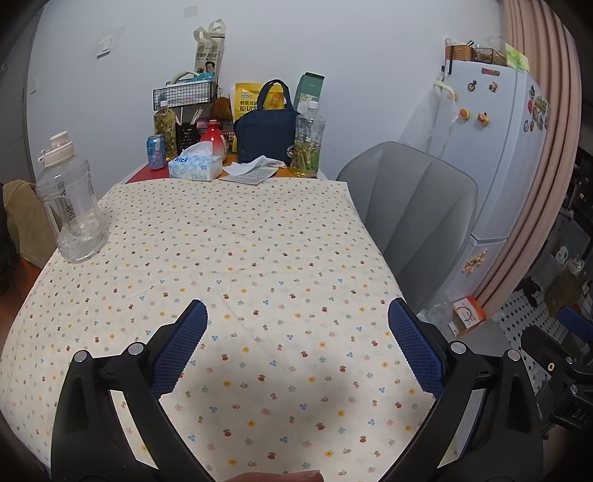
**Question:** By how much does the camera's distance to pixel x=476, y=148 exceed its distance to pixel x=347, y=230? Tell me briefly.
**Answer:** It's 300 millimetres deeper.

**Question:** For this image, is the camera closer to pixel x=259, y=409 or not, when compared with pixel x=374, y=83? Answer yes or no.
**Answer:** Yes

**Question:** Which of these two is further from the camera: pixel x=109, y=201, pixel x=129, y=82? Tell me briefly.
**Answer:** Pixel x=129, y=82 is farther.

